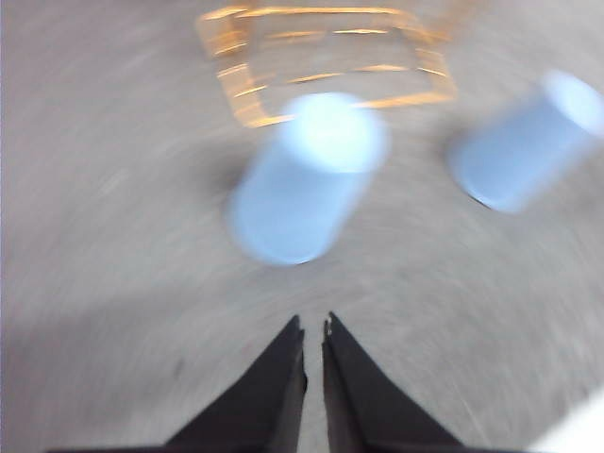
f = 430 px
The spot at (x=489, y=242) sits 0.40 meters from the camera.
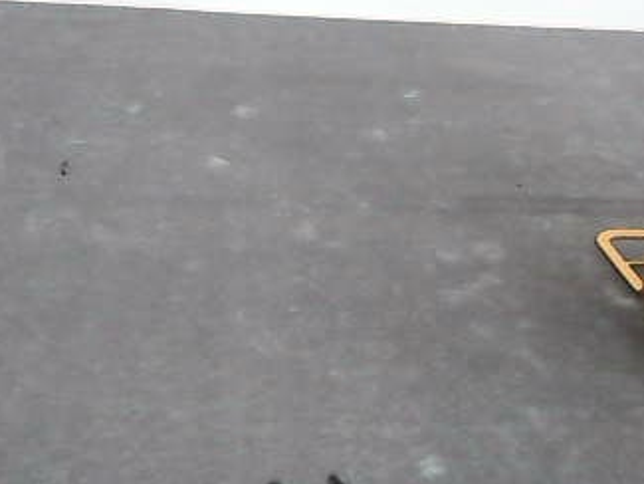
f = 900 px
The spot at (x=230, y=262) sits 0.39 meters from the camera.
